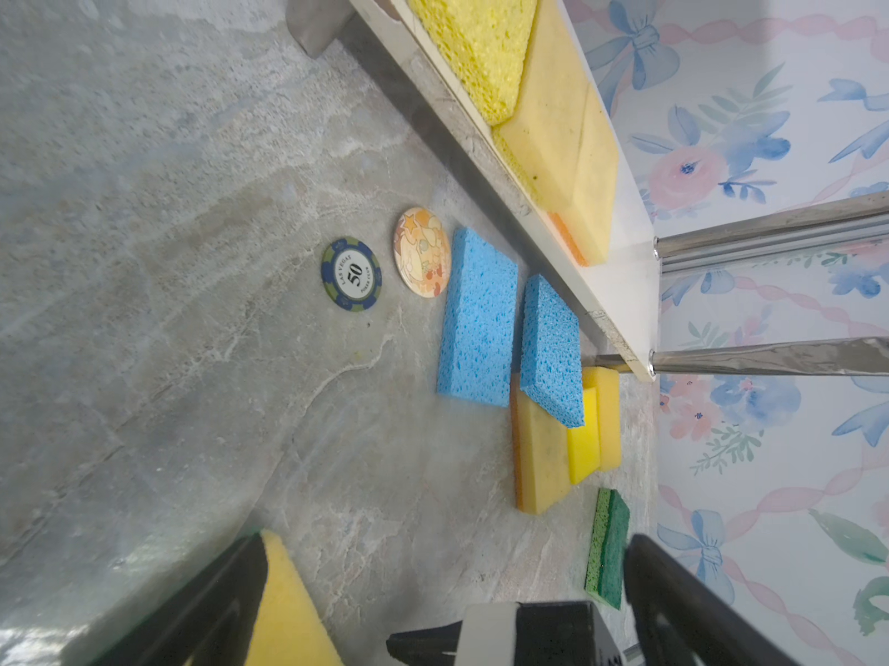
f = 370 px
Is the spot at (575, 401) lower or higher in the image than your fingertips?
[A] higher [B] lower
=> [A]
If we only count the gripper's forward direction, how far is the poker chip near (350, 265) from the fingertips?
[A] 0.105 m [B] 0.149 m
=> [B]
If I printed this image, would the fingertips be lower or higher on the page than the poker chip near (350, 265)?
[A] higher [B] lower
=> [B]
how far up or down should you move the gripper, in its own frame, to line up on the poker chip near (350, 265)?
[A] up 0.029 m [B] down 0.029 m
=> [A]
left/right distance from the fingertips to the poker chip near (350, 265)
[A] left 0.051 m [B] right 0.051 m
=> [A]
